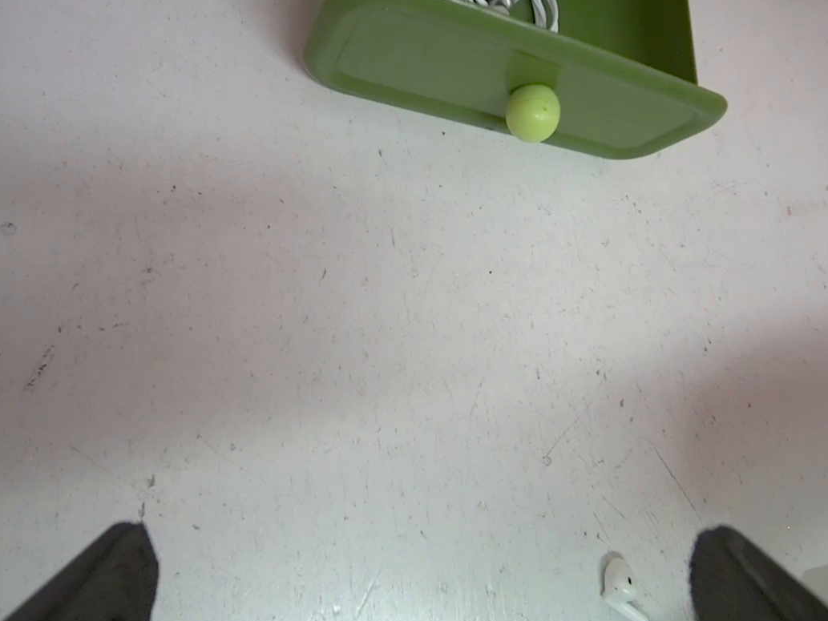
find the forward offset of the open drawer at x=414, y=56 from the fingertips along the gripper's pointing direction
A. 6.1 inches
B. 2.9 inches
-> A. 6.1 inches
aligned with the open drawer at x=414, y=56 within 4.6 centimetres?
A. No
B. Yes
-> A. No
